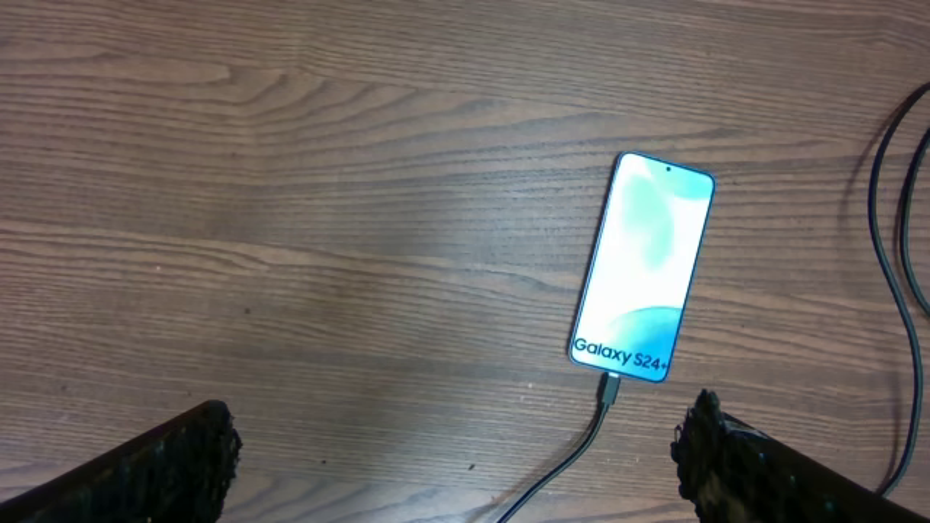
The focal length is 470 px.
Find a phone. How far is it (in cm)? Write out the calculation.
Pixel: (660, 195)
Endpoints: (615, 372), (668, 164)
Size in pixels = sqrt((668 - 615)^2 + (372 - 164)^2) = 215 px
Physical size: about 15.5 cm
Distance = focal length * physical size / size in pixels = 470 * 15.5 / 215 = 33.9 cm
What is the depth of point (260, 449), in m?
0.328
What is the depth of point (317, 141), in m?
0.332
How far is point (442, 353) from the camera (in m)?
0.337
